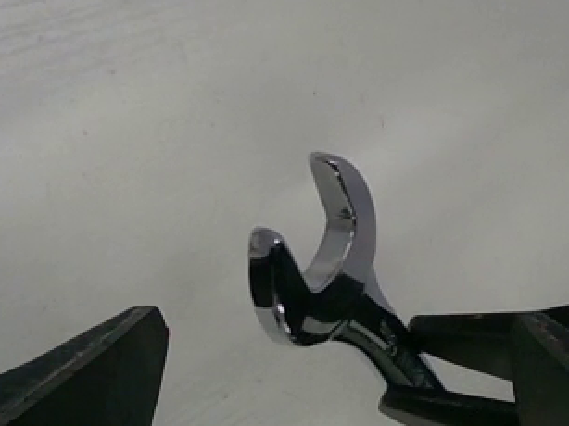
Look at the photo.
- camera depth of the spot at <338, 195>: 15 cm
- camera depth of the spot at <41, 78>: 24 cm
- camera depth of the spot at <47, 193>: 24 cm
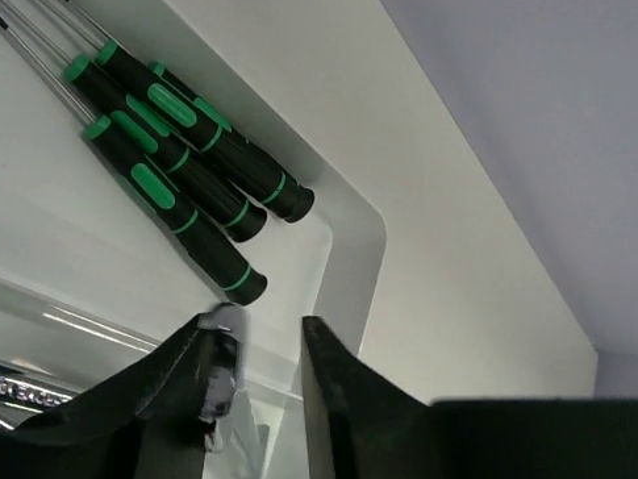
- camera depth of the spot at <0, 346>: 15 cm
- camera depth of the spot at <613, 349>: 91 cm
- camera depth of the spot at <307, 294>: 28 cm
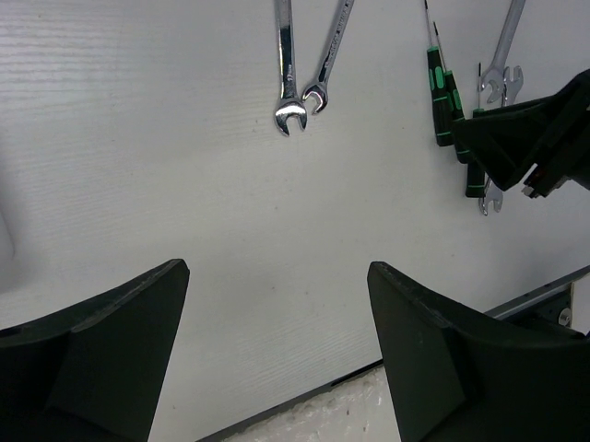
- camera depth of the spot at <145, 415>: 11 cm
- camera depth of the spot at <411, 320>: 10 cm
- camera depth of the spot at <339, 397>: 38 cm
